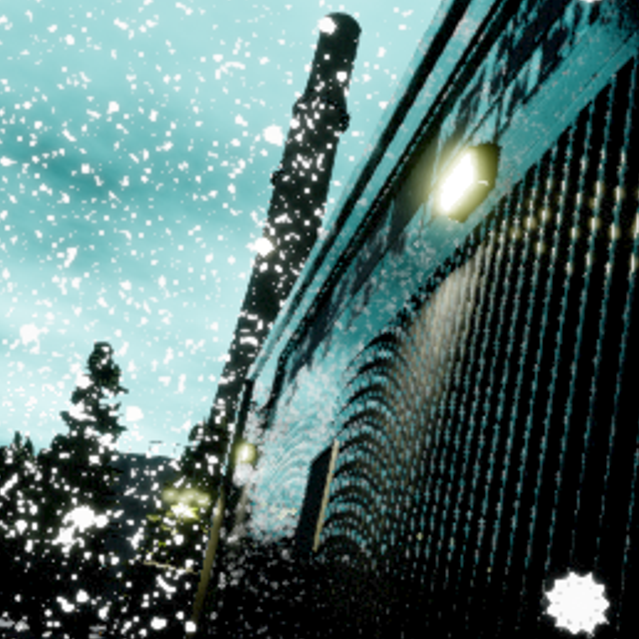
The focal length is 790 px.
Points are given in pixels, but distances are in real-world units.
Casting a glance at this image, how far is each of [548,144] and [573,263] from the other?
0.96 meters

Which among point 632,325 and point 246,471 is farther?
point 246,471

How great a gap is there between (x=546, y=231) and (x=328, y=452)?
393cm

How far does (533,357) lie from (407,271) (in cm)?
290

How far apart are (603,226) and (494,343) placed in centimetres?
96

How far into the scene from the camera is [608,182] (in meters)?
3.25

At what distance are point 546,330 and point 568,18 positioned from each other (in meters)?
2.27

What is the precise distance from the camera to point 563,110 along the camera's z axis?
3993 millimetres

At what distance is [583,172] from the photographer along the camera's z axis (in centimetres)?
352

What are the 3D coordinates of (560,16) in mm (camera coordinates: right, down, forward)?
(1450, -1744, 4924)

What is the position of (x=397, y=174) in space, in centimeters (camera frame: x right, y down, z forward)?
(82, -137, 812)

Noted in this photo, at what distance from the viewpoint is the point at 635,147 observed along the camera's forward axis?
3.11 metres

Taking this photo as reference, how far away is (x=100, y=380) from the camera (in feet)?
188

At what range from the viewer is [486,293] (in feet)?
14.1

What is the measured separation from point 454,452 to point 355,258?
19.4 feet

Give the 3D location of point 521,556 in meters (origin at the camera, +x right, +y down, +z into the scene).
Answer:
(0.80, 0.92, 2.95)

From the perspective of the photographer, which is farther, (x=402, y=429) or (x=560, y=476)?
(x=402, y=429)

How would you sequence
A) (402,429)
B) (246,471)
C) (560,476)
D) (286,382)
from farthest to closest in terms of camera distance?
(246,471)
(286,382)
(402,429)
(560,476)

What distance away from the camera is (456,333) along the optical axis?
181 inches

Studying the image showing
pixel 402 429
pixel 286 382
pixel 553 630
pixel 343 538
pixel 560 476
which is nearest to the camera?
pixel 553 630

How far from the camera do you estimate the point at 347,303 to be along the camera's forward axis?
30.9ft

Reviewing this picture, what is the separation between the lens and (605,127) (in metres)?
3.44
